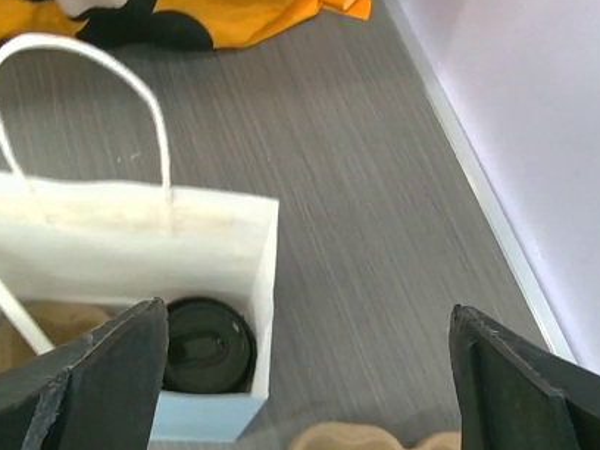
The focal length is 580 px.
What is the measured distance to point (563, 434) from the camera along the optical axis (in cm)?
7.9

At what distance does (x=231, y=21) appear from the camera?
0.667 metres

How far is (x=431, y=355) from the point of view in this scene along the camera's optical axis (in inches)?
23.45

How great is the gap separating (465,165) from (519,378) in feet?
2.109

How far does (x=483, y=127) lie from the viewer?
2.338ft

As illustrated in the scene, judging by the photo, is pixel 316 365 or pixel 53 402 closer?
pixel 53 402

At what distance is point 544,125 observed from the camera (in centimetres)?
61.5

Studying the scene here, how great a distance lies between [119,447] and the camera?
0.370 ft

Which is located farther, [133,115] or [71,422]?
[133,115]

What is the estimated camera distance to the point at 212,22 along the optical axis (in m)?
0.659

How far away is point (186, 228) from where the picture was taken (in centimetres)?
36.4

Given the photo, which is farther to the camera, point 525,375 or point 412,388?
point 412,388

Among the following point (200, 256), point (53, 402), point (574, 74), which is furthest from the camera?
point (574, 74)

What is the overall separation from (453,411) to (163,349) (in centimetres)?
49.5

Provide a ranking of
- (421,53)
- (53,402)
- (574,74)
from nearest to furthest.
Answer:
(53,402)
(574,74)
(421,53)

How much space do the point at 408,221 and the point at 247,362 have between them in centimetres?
29.5

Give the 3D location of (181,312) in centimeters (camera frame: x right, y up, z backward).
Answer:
(-9.0, -6.7, -43.7)

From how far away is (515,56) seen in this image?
0.635 meters

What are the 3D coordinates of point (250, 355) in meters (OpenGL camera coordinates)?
(-0.038, -0.101, -0.443)

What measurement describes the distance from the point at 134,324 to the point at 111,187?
21.8cm

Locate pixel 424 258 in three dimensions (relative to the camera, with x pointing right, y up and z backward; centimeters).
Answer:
(13.9, -3.7, -64.1)

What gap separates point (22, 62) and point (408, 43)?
473 mm

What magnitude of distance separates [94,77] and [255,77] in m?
0.183
